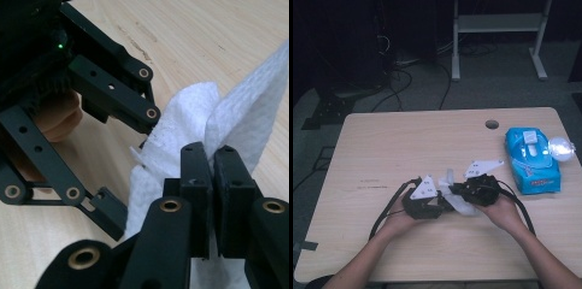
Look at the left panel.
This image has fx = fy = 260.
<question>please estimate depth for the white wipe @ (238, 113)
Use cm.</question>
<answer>Its depth is about 9.4 centimeters.</answer>
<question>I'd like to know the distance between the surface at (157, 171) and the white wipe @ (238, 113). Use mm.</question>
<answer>Looks like 38 millimeters.</answer>
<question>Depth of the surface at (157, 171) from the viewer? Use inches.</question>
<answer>3.9 inches, roughly.</answer>
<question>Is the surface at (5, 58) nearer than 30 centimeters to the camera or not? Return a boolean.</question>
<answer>True</answer>
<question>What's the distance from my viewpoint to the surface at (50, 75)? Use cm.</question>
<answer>12.8 centimeters.</answer>
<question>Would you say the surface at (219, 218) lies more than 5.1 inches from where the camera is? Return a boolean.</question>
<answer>False</answer>
